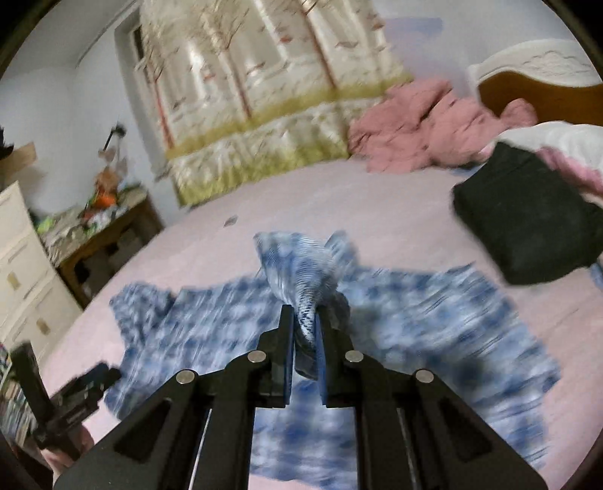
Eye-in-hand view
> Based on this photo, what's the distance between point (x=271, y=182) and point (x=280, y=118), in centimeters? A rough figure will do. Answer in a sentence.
The direct distance between point (x=271, y=182) and point (x=280, y=118) works out to 37 cm.
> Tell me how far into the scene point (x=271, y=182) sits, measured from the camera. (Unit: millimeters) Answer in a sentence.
Point (x=271, y=182) lies at roughly 1202 mm from the camera.
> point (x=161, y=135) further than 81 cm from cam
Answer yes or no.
Yes
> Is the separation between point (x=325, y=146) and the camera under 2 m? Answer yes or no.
Yes
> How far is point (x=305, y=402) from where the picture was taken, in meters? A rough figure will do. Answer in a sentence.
The distance from the camera to point (x=305, y=402) is 0.20 m.
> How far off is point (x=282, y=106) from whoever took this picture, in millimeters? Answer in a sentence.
The distance from the camera to point (x=282, y=106) is 1068 mm.
